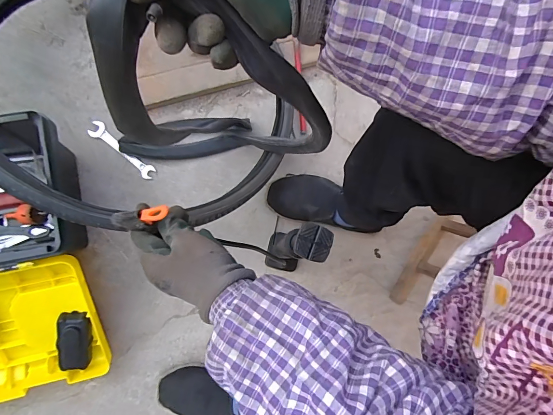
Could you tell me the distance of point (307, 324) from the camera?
11.25 inches

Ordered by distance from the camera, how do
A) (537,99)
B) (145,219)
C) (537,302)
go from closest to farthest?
(537,302) < (537,99) < (145,219)

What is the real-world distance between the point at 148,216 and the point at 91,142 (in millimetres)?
458

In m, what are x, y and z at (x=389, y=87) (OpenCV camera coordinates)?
(0.079, -0.084, 0.241)

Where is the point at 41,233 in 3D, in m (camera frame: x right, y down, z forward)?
(-0.437, 0.049, 0.641)

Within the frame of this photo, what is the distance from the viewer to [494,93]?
21.7cm

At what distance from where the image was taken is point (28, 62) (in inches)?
27.38

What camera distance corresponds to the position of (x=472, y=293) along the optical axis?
419 mm

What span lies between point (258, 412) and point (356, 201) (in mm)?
357

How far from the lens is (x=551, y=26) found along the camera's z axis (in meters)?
0.202

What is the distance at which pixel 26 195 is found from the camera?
1.570ft

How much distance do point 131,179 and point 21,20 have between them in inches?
15.44

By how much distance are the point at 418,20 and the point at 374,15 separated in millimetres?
26

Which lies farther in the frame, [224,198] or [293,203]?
[293,203]

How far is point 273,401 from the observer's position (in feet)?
0.883

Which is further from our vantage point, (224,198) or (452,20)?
(224,198)

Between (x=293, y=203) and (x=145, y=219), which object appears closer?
(x=145, y=219)

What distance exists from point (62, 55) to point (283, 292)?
71.8 centimetres

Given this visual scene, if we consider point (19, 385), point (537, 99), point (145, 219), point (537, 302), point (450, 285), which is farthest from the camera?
point (19, 385)

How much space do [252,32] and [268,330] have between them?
0.765 ft

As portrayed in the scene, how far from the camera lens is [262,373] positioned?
0.919 ft

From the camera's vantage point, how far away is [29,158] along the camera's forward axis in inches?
25.02

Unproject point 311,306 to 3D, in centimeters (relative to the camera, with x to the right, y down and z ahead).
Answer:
(3.0, 8.5, 29.6)
